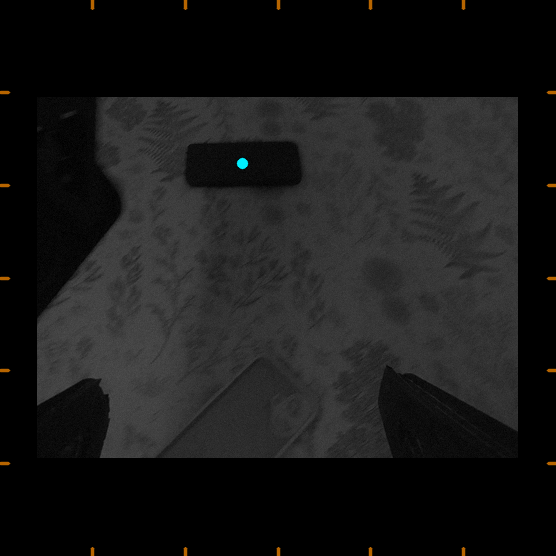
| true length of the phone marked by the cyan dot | 14.6 centimetres. |
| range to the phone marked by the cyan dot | 40.9 centimetres. |
